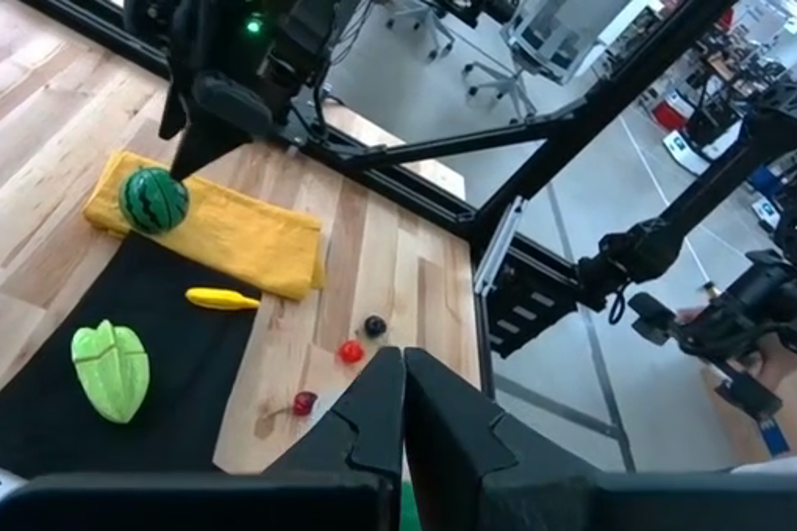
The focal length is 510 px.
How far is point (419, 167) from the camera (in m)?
0.837
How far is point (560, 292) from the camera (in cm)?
84.6
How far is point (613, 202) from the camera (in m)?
3.610
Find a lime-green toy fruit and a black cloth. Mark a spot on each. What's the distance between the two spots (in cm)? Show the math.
Lime-green toy fruit: pixel (108, 352), depth ≈ 36.7 cm
Black cloth: pixel (42, 434), depth ≈ 34.4 cm
Gap across the image ≈ 6.4 cm
Depth gap = 36.7 - 34.4 = 2.3 cm
Straight-line distance = sqrt(gap across the image^2 + depth gap^2) = sqrt(6.4^2 + 2.3^2) = 6.8 cm
